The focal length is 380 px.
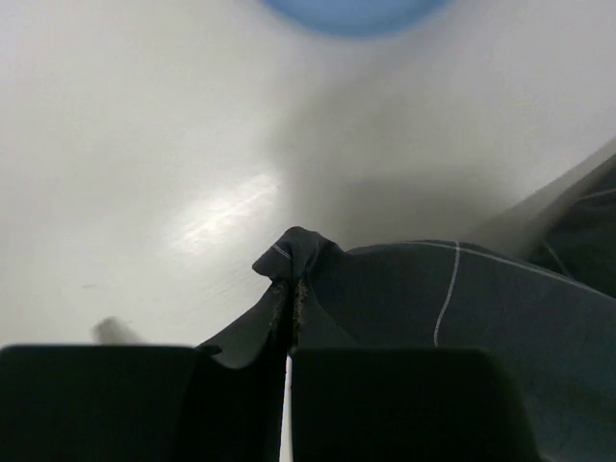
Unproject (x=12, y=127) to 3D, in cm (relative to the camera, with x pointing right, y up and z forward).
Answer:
(-22.1, 8.0, 28.0)

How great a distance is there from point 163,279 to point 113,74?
0.527 ft

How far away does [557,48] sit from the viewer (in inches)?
10.45

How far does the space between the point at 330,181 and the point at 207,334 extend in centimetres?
17.1

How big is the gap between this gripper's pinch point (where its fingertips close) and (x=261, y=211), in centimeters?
15.7

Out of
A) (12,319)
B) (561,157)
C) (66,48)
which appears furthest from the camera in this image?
(12,319)

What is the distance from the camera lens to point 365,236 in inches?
12.01

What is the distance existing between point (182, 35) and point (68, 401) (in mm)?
286

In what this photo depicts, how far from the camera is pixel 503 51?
26.6 centimetres

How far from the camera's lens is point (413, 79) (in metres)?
0.271

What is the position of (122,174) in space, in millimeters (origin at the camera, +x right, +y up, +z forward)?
(-143, 46, 290)

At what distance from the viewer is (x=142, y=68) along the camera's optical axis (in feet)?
0.880

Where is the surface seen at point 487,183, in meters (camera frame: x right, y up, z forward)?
(0.140, 0.040, 0.293)

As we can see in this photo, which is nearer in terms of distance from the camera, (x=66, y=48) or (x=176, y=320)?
(x=66, y=48)

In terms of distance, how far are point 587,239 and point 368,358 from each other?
0.330 m

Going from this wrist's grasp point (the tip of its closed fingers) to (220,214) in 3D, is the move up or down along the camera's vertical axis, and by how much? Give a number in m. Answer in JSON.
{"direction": "up", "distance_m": 0.033}

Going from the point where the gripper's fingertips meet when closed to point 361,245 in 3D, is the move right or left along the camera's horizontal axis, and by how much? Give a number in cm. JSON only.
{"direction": "right", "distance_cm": 4.9}

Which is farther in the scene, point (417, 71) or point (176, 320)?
point (176, 320)

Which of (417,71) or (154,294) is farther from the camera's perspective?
(154,294)

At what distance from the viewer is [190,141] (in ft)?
0.930

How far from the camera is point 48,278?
1.034 feet

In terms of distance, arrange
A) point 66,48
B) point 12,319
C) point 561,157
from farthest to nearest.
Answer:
point 12,319 → point 561,157 → point 66,48

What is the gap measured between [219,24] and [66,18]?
106mm

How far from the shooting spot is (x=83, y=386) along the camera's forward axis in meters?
0.032

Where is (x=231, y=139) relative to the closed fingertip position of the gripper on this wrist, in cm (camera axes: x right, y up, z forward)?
(-5.1, 8.8, 13.3)

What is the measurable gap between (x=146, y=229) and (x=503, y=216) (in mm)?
286

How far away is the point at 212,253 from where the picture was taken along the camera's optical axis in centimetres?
30.9
